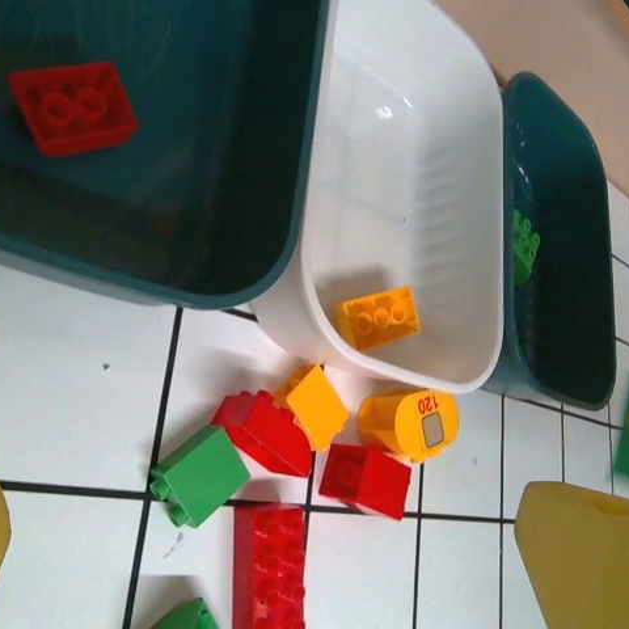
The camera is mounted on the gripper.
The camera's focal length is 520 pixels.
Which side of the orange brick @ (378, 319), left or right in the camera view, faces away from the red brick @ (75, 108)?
right
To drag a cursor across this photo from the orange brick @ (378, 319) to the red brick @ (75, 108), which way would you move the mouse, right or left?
left
